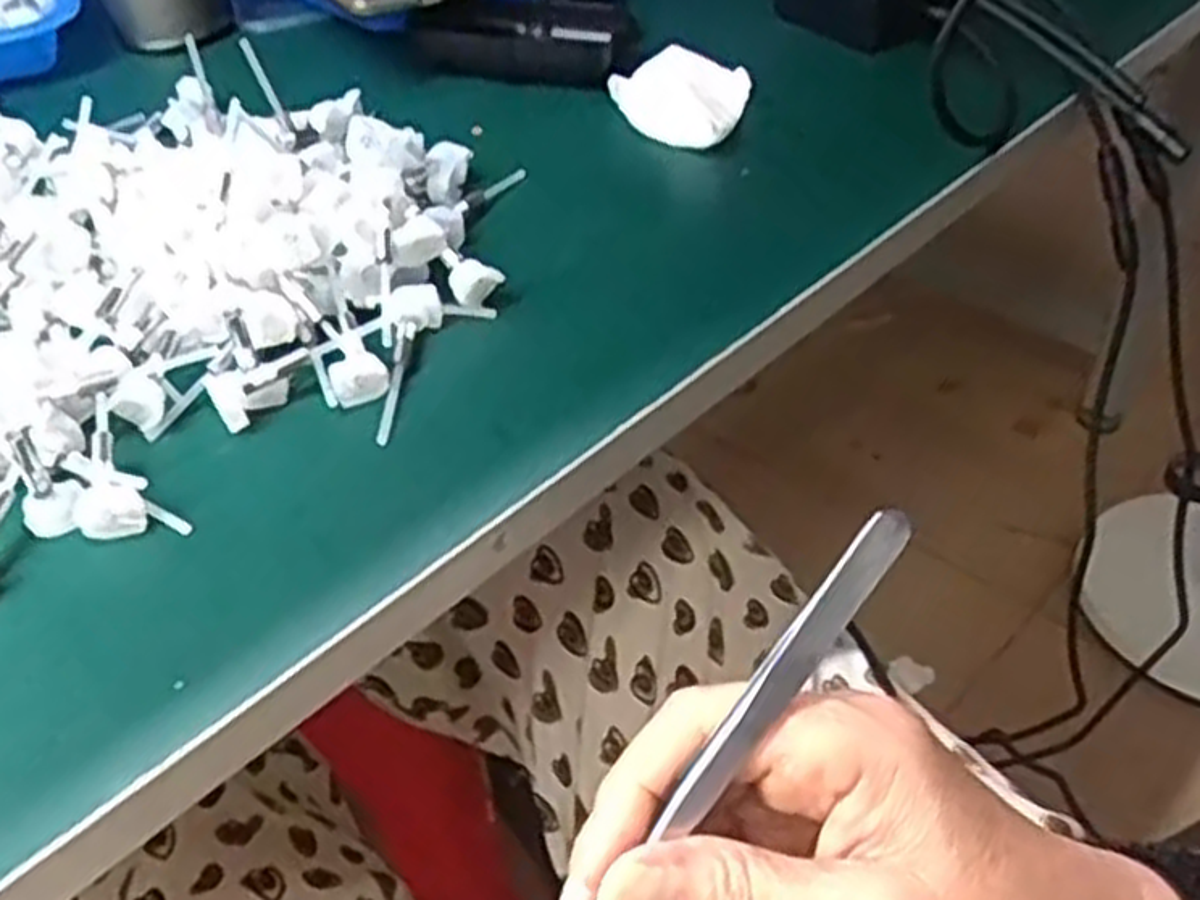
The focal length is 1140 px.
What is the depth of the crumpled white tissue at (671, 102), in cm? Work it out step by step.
Opposite edges: (610, 74), (740, 121)
Real size ≈ 6.4 cm
Size in pixels = √((740 − 610)² + (121 − 74)²) = 138 px
Depth = focal length × real size ÷ size in pixels = 1140 × 6.4 ÷ 138 = 52.9 cm
